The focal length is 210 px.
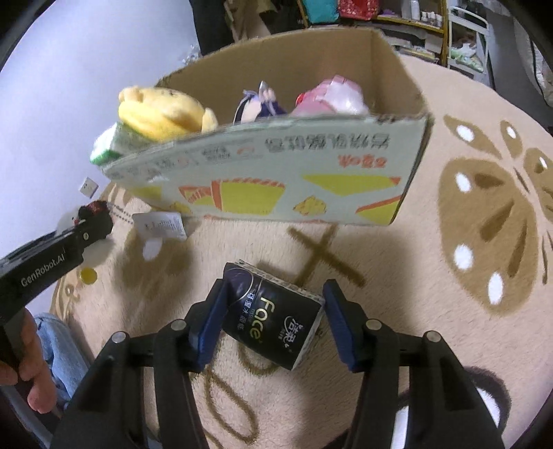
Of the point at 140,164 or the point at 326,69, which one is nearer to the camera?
the point at 140,164

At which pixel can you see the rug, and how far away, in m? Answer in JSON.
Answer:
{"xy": [449, 311], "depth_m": 0.109}

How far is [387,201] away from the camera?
0.402 feet

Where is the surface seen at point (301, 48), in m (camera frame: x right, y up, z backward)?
(0.024, 0.167, -0.144)

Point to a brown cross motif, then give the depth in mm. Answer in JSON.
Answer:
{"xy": [325, 255], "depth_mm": 159}

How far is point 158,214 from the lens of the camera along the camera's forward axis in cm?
19.1

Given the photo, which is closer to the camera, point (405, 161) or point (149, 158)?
point (405, 161)

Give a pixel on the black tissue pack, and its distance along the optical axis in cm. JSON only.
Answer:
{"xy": [272, 317], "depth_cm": 10.0}

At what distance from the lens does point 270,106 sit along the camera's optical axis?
133 mm

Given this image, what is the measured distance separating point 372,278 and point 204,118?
173 mm

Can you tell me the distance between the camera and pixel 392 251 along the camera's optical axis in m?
0.143

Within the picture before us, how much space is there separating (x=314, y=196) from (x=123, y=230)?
261 millimetres

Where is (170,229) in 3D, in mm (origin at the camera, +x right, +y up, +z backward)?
(-109, -1, -201)

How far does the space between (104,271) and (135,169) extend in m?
0.189

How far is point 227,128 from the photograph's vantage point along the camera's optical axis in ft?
0.280

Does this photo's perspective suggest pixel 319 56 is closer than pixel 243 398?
No

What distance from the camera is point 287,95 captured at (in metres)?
0.202

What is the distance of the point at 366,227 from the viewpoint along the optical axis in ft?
0.518

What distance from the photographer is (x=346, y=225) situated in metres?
0.164

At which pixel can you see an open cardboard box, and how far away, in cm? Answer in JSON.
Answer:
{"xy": [276, 172], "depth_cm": 11.5}

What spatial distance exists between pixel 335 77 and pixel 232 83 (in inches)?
4.33
